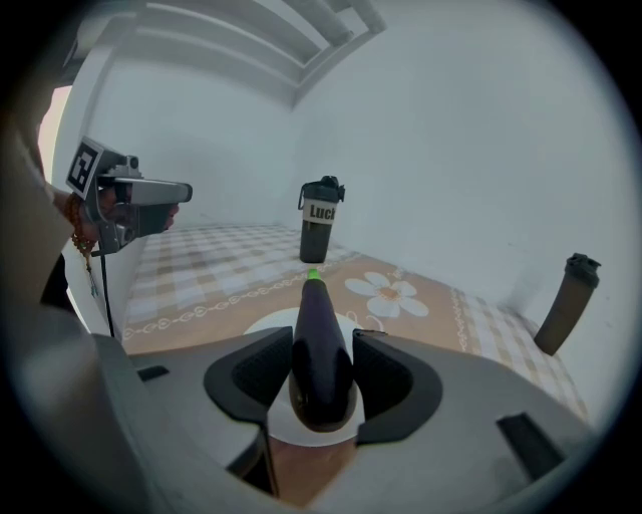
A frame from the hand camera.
How far are the eggplant @ (322, 341) and the surface at (335, 299) from each other?
A: 0.090 meters
B: 0.051 meters
C: 0.029 meters
D: 0.157 meters
Answer:
D
How far are the surface at (301, 273) and the surface at (231, 347) from each other?
A: 1.272 meters
B: 2.775 meters
C: 0.584 meters
D: 0.268 meters
Answer:
D
How far are the surface at (206, 170) and the surface at (258, 286) from each other?
A: 0.283 meters
B: 0.618 meters
C: 2.946 meters
D: 1.349 meters
Answer:
B
How far are the surface at (326, 183) and the surface at (245, 246) from each other?
A: 0.301 meters
B: 0.535 meters
C: 0.169 meters
Answer:
A
What is the depth value of the surface at (326, 183)?
A: 0.329 meters
B: 0.661 meters
C: 1.328 meters
D: 2.670 meters
Answer:
A
Estimate how far from the lens the eggplant @ (322, 341) is.
A: 0.105 meters
B: 0.052 meters
C: 0.026 meters
Answer:
A
Checking: how far is the surface at (258, 286) from my camera right now?
A: 0.172 meters
B: 0.383 meters
C: 0.257 meters
Answer:
C
